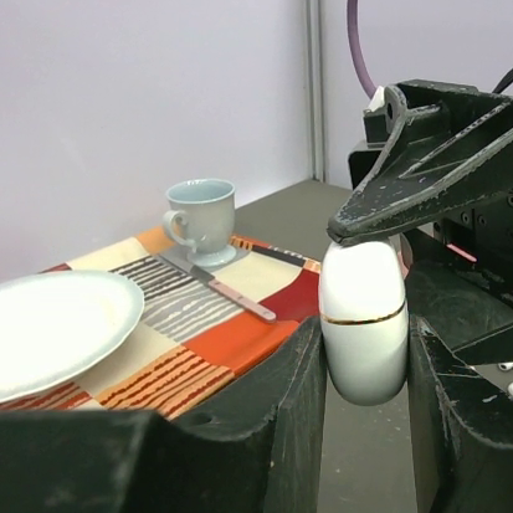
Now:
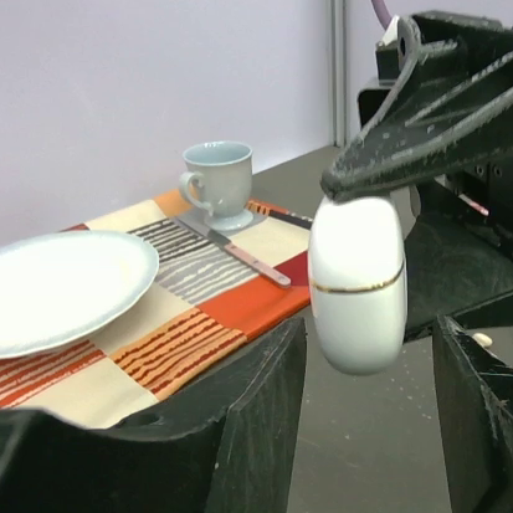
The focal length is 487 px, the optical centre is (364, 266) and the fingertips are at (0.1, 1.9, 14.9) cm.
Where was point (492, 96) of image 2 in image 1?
[475, 150]
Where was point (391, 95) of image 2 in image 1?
[383, 154]
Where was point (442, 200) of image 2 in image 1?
[432, 250]
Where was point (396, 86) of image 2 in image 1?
[387, 146]
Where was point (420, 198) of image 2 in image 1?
[411, 248]
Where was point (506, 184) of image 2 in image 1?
[490, 231]
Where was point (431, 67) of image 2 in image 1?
[418, 127]
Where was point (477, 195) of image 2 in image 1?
[464, 244]
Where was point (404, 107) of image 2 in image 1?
[396, 162]
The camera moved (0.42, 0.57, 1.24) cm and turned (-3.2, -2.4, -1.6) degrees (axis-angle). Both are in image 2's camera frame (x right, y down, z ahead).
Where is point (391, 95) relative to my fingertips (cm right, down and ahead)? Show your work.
Same point in image 1: (383, 154)
Lens distortion: small
Without the rotation = (383, 154) rotated by (3.2, 2.4, 1.6) degrees = (407, 125)
Shift in y = 125 − 95 = 30 px
Pixels from centre = 125 − 266 = -141 px
Depth = (focal length × move down − pixels from centre × move ahead) ÷ shift = (487 × 0.57 − (-141) × 1.24) ÷ 30 = (277.59 − (-174.84)) ÷ 30 = 452.43 ÷ 30 = 15.1 cm
Right of the camera = (x − centre x) × depth ÷ focal length = (391 − 364) × 15.1 ÷ 487 = 0.8 cm
Down from the camera = (y − centre y) × depth ÷ focal length = (95 − 266) × 15.1 ÷ 487 = -5.3 cm
Offset = (right, down, depth) − fingertips = (0.8, -5.3, 15.1) − (0.1, 1.9, 14.9) = (0.7, -7.2, 0.2) cm
Between the fingers? no
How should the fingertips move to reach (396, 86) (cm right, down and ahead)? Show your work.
Same point in image 1: (387, 146)
Lens distortion: small
Without the rotation = (387, 146) rotated by (3.2, 2.4, 1.6) degrees = (412, 117)
Shift in y = 117 − 86 = 31 px
Pixels from centre = 117 − 266 = -149 px
Depth = (focal length × move down − pixels from centre × move ahead) ÷ shift = (487 × 0.57 − (-149) × 1.24) ÷ 31 = (277.59 − (-184.76)) ÷ 31 = 462.35 ÷ 31 = 14.9 cm
Right of the camera = (x − centre x) × depth ÷ focal length = (396 − 364) × 14.9 ÷ 487 = 1.0 cm
Down from the camera = (y − centre y) × depth ÷ focal length = (86 − 266) × 14.9 ÷ 487 = -5.5 cm
Offset = (right, down, depth) − fingertips = (1.0, -5.5, 14.9) − (0.1, 1.9, 14.9) = (0.9, -7.4, 0.0) cm
Between the fingers? no
